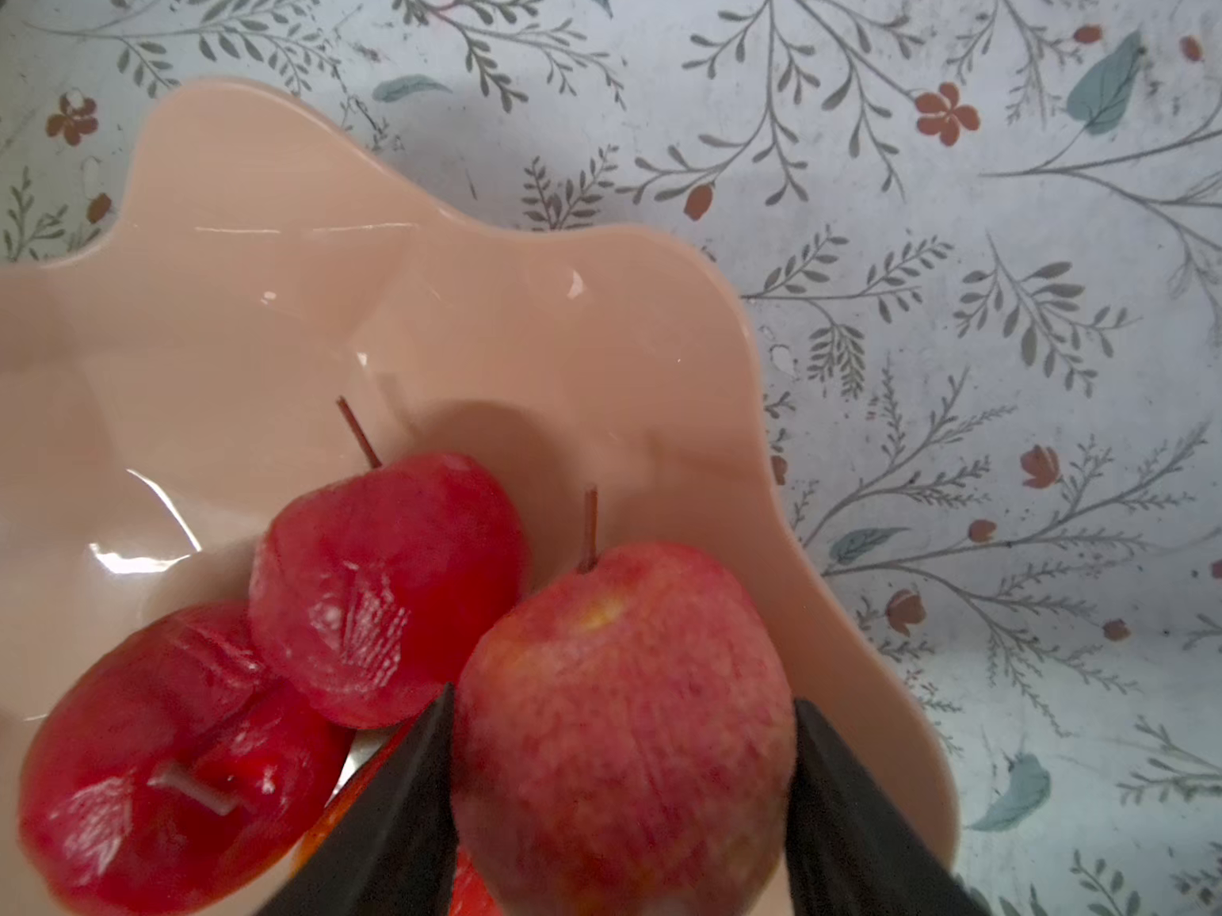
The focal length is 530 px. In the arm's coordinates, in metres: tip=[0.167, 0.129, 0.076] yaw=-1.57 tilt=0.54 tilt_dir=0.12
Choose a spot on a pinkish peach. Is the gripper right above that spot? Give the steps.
Pinkish peach: at (609, 639)
Where the gripper would land: (627, 734)
Gap right in the picture: about -0.002 m
Gap up in the picture: about 0.019 m
Picture right, in the arm's axes = (cos(yaw), sin(yaw)) = (cos(-1.57), sin(-1.57)) = (0.001, -1.000)
Picture up, in the arm's axes = (-sin(yaw), cos(yaw)) = (1.000, 0.001)
Move = gap right * picture right + gap up * picture up = -0.002 * (0.001, -1.000) + 0.019 * (1.000, 0.001) = (0.019, 0.002) m
Goal = tip + move = (0.167, 0.129) + (0.019, 0.002) = (0.186, 0.131) m
Length of the move = sqrt(0.019^2 + 0.002^2) = 0.019 m
Lined up (within 0.02 m)? 0.019 < 0.02, so yes
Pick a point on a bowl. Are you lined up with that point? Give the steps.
Bowl: at (240, 335)
Where the gripper would land: (627, 734)
Gap right in the picture: about -0.100 m
Gap up in the picture: about 0.075 m
Picture right, in the arm's axes = (cos(yaw), sin(yaw)) = (cos(-1.57), sin(-1.57)) = (0.001, -1.000)
Picture up, in the arm's axes = (-sin(yaw), cos(yaw)) = (1.000, 0.001)
Move = gap right * picture right + gap up * picture up = -0.100 * (0.001, -1.000) + 0.075 * (1.000, 0.001) = (0.075, 0.100) m
Goal = tip + move = (0.167, 0.129) + (0.075, 0.100) = (0.242, 0.229) m
Length of the move = sqrt(0.075^2 + 0.100^2) = 0.125 m
Lined up (within 0.02 m)? 0.125 >= 0.02, so no
